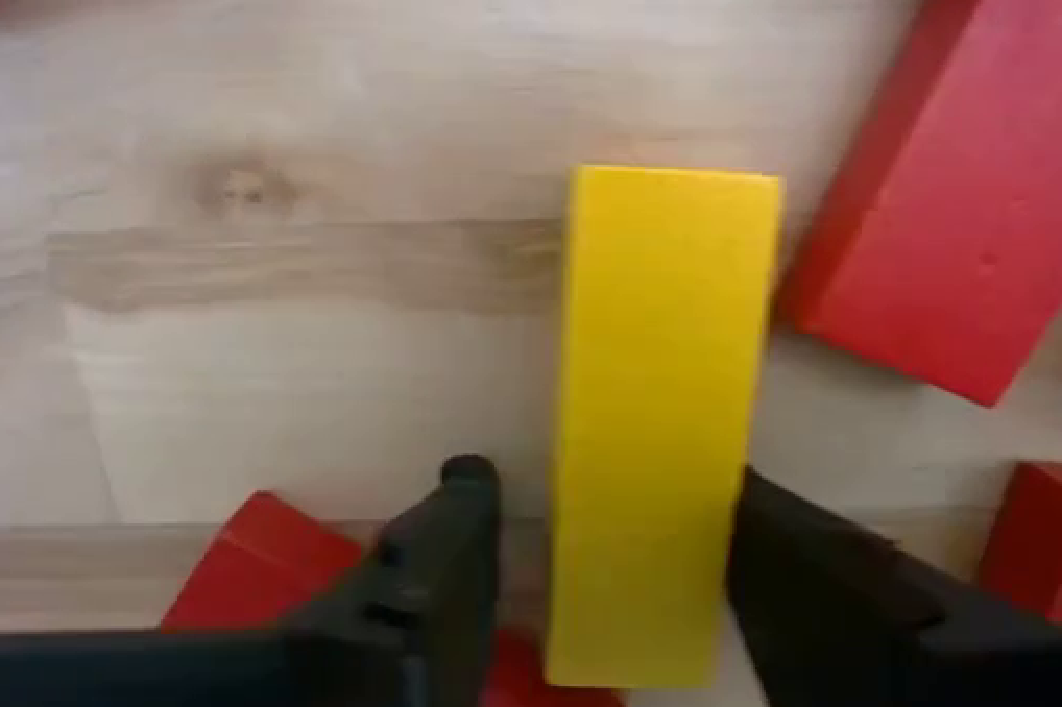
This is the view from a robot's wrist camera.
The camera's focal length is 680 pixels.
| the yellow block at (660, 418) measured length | 67 mm |
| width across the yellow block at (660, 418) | 24 mm |
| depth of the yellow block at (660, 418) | 83 mm |
